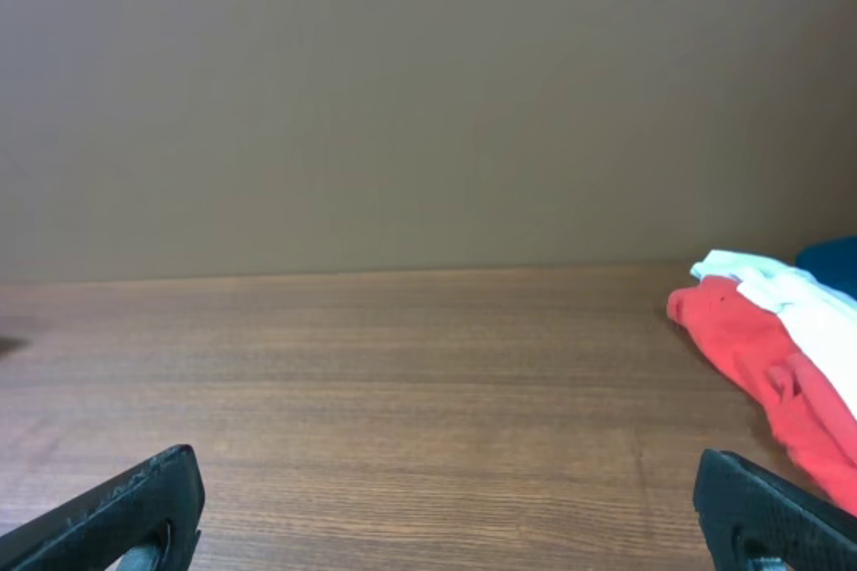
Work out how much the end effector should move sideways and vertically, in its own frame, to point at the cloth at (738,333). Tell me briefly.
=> Go 224 mm to the right and 138 mm down.
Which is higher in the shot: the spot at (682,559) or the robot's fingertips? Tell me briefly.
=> The robot's fingertips are higher in the shot.
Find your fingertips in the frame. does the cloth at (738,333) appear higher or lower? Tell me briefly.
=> In the frame, the cloth at (738,333) appears higher than the fingertips.
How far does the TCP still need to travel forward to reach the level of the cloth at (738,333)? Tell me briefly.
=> 291 mm in the pointing direction.
